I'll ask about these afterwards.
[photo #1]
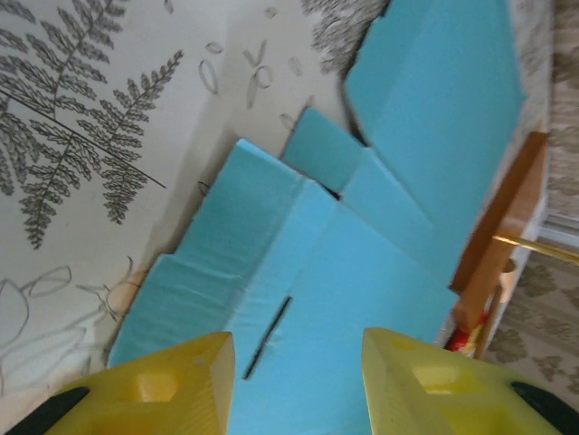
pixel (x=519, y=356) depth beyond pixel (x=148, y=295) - 0.550 m
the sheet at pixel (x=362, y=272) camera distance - 0.191 m
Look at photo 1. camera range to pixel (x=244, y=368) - 0.144 m
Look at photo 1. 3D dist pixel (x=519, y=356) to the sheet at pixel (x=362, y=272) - 0.655 m
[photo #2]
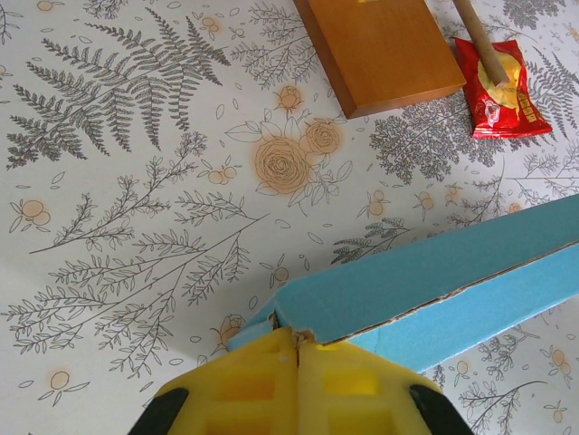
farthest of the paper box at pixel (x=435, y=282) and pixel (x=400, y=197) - pixel (x=400, y=197)
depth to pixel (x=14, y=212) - 0.195 m
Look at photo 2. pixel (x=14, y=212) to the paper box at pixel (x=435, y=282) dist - 0.219 m
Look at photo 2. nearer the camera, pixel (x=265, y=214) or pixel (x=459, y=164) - pixel (x=265, y=214)
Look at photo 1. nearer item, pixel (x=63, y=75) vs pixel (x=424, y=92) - pixel (x=63, y=75)
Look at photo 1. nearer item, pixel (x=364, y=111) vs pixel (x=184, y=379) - pixel (x=184, y=379)
